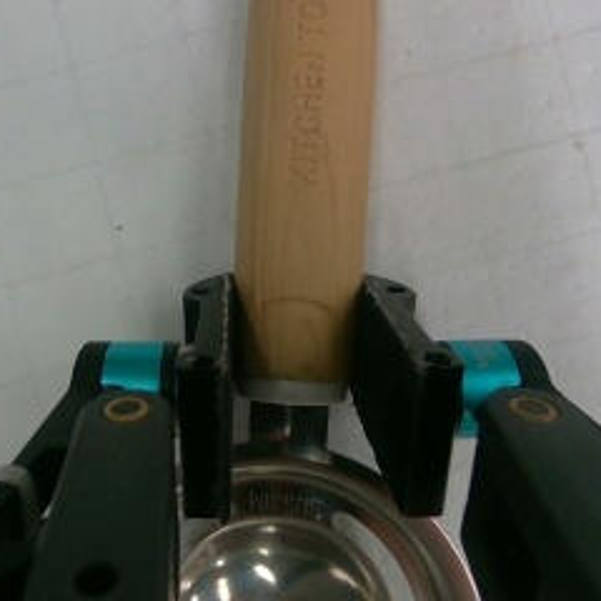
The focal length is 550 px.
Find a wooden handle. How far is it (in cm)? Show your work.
Location: (314, 36)
Edges: (238, 196), (363, 203)
Size in the image = √((363 - 238)² + (203 - 196)²) = 125 px
Real size ≈ 2.1 cm
Depth = focal length × real size / size in the image = 550 × 2.1 / 125 = 9.2 cm
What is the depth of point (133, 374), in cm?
7.2
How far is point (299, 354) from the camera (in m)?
0.08
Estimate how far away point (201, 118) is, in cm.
10.9
